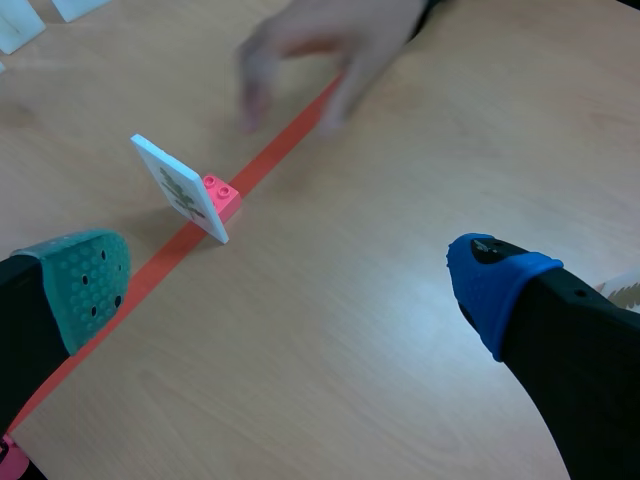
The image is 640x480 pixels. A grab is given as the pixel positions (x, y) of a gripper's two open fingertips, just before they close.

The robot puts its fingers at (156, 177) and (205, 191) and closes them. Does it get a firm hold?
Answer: No

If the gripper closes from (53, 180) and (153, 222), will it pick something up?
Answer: No

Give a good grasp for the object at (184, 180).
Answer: [[164, 198], [194, 169]]

